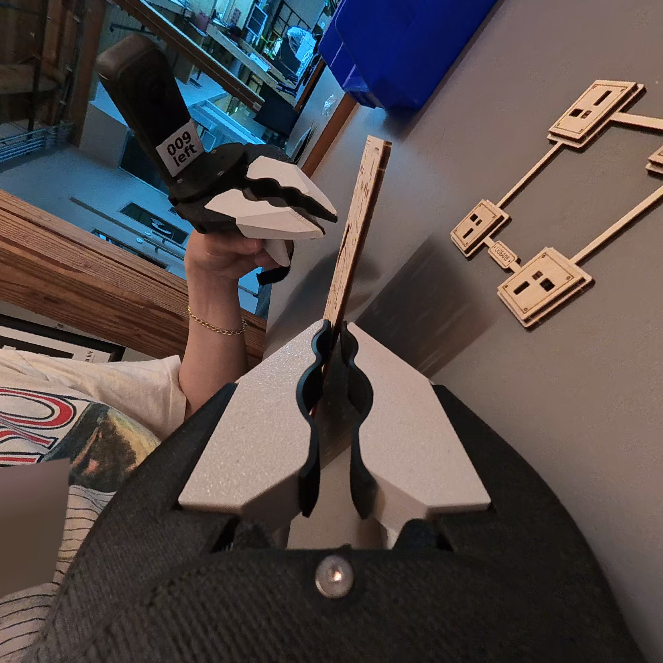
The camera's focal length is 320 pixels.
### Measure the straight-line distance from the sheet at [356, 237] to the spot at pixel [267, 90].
573.6 cm or so.

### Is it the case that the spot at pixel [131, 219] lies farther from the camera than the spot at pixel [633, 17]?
Yes

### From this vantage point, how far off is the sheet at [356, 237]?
12.8 cm or so.

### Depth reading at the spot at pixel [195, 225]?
Estimated at 25.7 cm.

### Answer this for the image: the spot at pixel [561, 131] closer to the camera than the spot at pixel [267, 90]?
Yes

